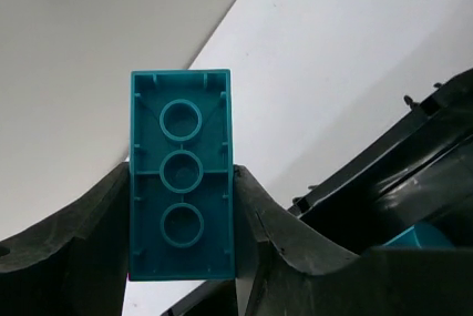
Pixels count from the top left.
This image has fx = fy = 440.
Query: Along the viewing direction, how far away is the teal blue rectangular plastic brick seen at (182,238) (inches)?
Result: 5.1
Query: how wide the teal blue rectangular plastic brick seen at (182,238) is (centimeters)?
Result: 3.1
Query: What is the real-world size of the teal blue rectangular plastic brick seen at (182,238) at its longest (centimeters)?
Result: 6.2
